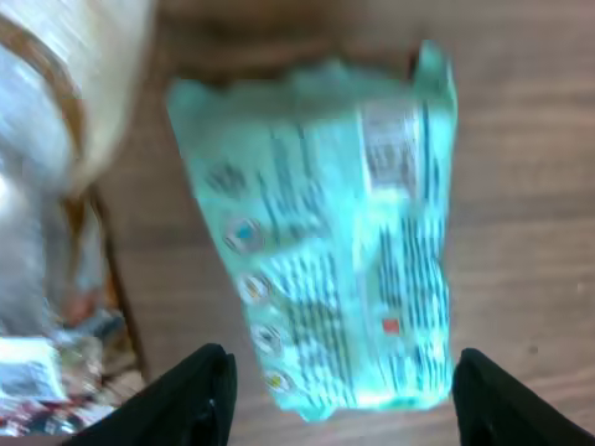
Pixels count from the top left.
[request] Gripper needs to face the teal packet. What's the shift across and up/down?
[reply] Left 3 mm, then up 18 mm.
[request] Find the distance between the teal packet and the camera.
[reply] Roughly 114 mm.
